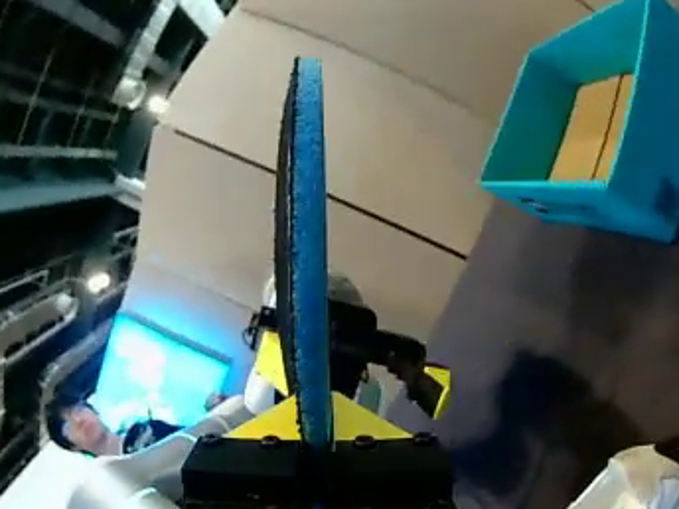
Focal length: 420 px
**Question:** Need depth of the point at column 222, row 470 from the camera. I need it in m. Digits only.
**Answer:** 0.075

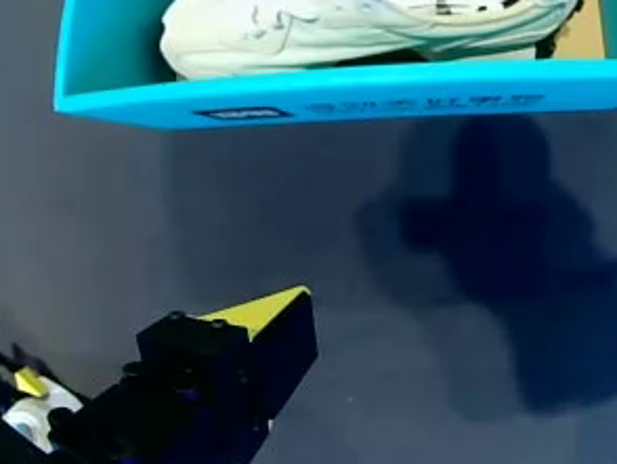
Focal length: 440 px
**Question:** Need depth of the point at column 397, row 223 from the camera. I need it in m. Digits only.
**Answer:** 0.325

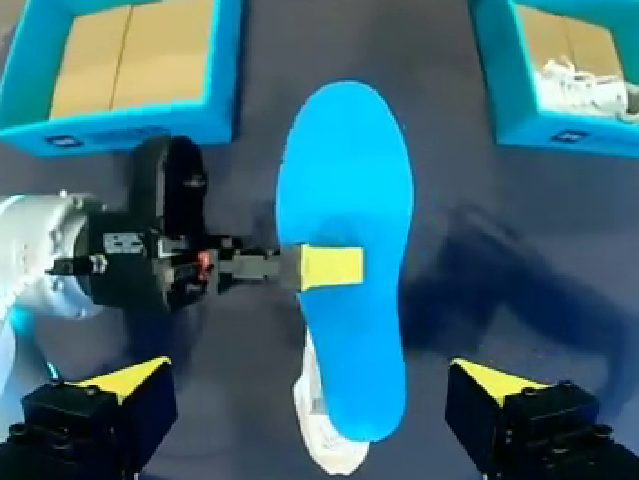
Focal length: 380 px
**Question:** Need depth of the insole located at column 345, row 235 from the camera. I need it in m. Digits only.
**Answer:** 0.243

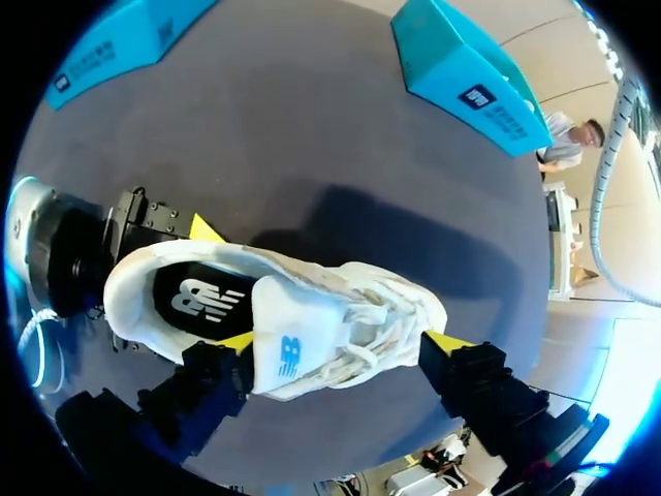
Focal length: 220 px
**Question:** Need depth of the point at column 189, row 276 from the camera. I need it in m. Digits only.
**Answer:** 0.137

